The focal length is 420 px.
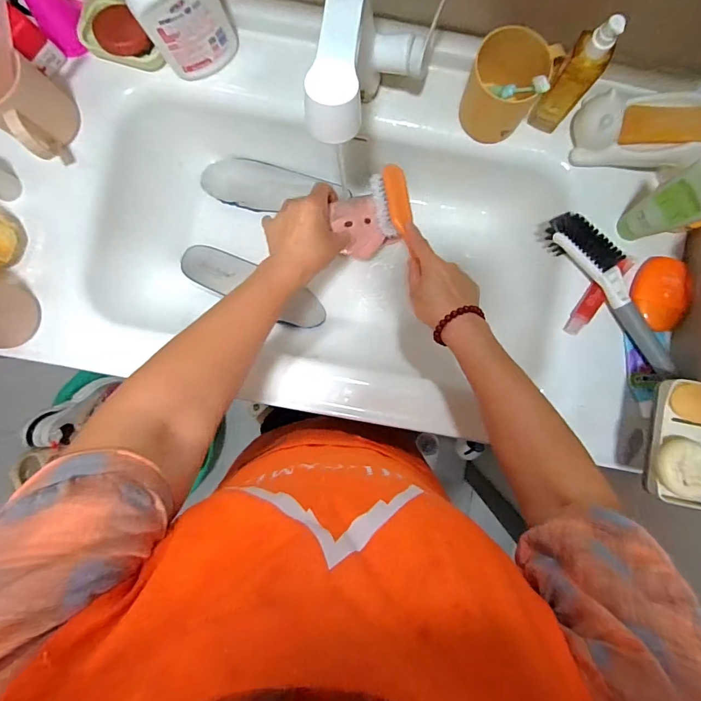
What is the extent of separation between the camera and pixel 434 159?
2.074 feet

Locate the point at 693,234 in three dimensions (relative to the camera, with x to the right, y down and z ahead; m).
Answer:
(0.433, -0.148, 0.502)

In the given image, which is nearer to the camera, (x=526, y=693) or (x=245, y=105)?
(x=526, y=693)

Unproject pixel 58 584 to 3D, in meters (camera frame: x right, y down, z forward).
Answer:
(-0.132, 0.106, 0.203)

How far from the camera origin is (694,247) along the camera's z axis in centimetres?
49.6

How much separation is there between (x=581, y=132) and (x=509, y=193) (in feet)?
0.39

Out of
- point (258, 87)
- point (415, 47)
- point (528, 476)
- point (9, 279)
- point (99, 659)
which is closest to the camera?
point (99, 659)

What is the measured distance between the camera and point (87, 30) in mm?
557

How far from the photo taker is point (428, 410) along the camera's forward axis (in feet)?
1.82

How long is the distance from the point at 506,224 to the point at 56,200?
2.099 feet

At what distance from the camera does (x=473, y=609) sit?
221 millimetres

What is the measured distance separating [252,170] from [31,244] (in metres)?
0.34

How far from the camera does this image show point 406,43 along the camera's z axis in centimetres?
44.9

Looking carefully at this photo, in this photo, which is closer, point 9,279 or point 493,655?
point 493,655

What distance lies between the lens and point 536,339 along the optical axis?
55.8 centimetres

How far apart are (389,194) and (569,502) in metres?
0.41

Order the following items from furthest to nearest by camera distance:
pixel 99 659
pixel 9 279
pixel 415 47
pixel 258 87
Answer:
pixel 258 87 > pixel 9 279 > pixel 415 47 > pixel 99 659

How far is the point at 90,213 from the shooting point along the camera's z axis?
60.5cm

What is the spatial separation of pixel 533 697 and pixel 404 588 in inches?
2.73

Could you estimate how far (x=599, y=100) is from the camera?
473mm

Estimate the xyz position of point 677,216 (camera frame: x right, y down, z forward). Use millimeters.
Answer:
(358, -147, 435)

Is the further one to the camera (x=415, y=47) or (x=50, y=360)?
(x=50, y=360)

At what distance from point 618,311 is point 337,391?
1.205 ft
